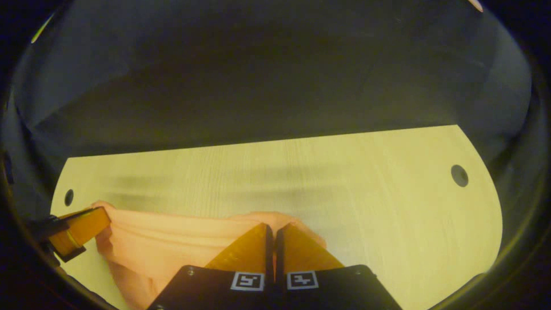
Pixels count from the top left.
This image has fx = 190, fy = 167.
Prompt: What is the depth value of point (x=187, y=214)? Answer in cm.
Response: 22.9 cm

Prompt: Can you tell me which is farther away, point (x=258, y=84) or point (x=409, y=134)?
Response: point (x=409, y=134)

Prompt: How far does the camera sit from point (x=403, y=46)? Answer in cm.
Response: 14.7 cm

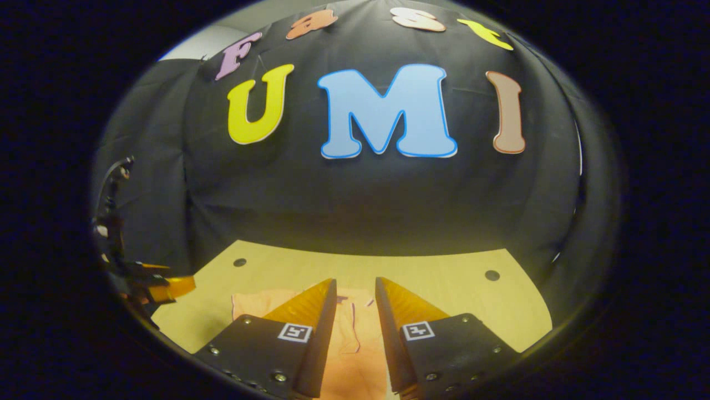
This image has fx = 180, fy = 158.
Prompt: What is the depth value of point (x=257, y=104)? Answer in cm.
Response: 46.3 cm

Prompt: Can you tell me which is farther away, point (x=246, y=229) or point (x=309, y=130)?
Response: point (x=246, y=229)

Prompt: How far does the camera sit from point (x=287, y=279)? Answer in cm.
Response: 45.0 cm

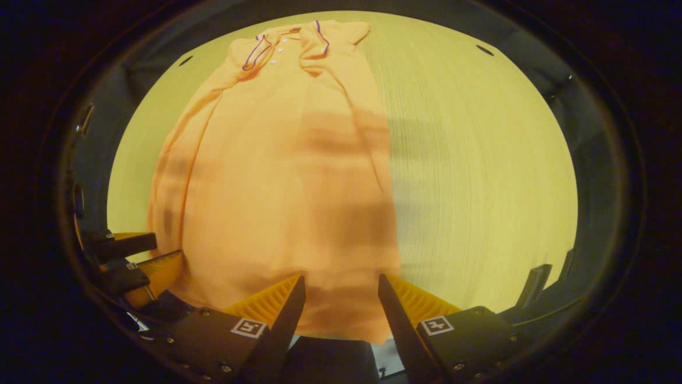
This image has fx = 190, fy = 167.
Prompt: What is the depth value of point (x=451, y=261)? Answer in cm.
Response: 13.7 cm

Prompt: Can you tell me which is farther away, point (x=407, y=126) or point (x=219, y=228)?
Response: point (x=407, y=126)

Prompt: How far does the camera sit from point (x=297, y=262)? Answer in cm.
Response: 13.6 cm

